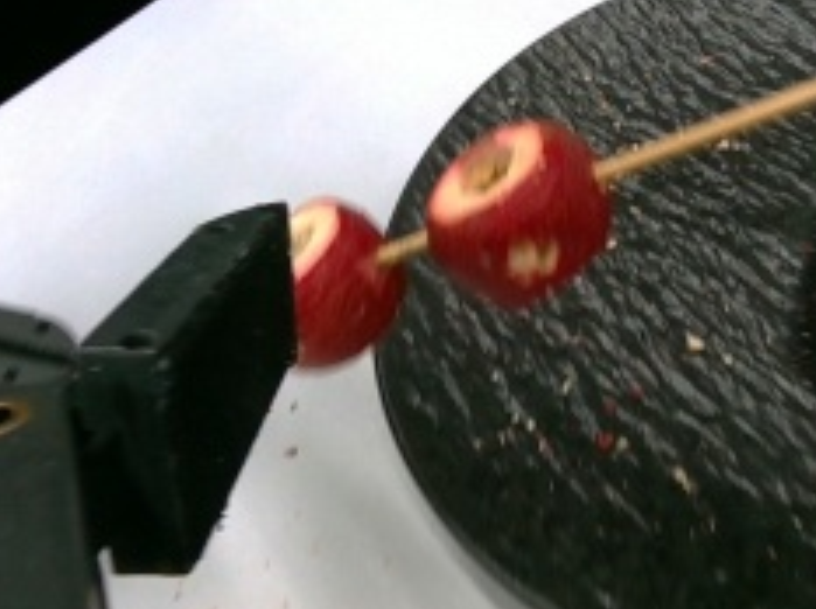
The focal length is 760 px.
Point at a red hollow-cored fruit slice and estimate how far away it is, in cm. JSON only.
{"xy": [348, 288], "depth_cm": 12.5}
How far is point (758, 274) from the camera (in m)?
0.184
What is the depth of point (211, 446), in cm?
7.4
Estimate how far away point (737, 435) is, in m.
0.159
